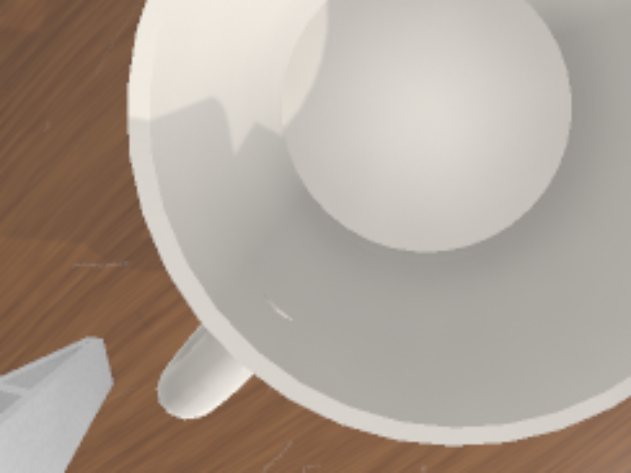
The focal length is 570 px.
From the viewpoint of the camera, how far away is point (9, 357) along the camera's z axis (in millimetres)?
189

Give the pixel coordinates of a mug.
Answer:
(453, 115)

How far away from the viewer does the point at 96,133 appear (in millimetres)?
164

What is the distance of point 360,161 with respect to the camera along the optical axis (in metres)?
0.152

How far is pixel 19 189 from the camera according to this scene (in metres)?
0.172

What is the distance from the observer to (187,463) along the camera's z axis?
0.189 meters

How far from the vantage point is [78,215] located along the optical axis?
0.171 meters

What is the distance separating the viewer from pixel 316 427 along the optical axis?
0.178m

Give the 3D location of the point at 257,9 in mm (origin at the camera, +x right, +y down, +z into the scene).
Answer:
(-11, -41, 97)

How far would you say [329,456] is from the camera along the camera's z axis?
0.593 feet
